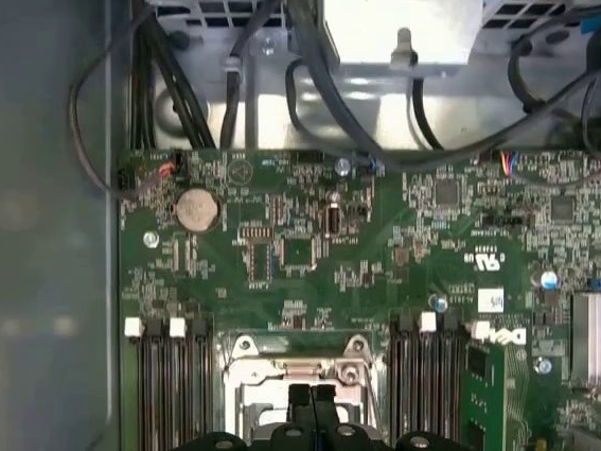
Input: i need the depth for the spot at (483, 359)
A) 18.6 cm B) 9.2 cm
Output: A)
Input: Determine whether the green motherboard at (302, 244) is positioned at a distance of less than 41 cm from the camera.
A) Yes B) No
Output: A)
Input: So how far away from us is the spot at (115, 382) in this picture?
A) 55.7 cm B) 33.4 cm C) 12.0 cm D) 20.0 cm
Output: D)
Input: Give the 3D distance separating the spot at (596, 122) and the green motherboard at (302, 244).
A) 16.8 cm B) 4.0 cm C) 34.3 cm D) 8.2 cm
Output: A)
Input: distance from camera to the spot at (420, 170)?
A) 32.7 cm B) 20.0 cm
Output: B)
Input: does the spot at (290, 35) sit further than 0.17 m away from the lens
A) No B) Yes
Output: B)
